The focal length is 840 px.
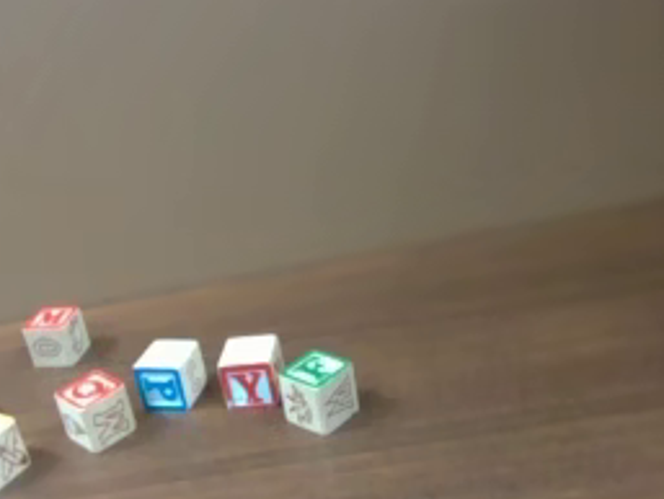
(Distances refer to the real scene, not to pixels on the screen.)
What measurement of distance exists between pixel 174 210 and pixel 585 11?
0.318 metres

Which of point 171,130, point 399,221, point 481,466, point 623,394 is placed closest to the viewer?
point 481,466

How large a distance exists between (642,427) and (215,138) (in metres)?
0.337

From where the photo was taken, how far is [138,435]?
45.5 cm

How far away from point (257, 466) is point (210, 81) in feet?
0.911

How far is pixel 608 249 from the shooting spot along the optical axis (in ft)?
1.911

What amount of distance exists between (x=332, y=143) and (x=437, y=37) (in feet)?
0.335

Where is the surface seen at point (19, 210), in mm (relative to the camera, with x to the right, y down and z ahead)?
(-225, -28, 591)

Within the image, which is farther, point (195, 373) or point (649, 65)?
point (649, 65)

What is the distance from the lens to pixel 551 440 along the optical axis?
404 mm

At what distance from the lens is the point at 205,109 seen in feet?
1.907

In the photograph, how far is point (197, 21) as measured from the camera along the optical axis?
559 mm

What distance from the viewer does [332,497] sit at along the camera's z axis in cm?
38.9

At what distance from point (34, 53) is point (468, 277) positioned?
0.328m

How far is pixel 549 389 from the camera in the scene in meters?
0.445

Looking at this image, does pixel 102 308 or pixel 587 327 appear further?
pixel 102 308

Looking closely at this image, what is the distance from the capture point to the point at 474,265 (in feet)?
1.938

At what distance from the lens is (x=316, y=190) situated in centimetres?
61.5

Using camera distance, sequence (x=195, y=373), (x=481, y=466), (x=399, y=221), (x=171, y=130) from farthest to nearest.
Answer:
(x=399, y=221), (x=171, y=130), (x=195, y=373), (x=481, y=466)

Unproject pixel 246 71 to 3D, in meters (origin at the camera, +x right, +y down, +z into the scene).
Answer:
(-0.059, -0.121, 0.575)

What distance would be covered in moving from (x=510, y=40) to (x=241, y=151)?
201 mm

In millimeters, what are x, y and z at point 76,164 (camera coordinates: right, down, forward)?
(-181, -60, 584)
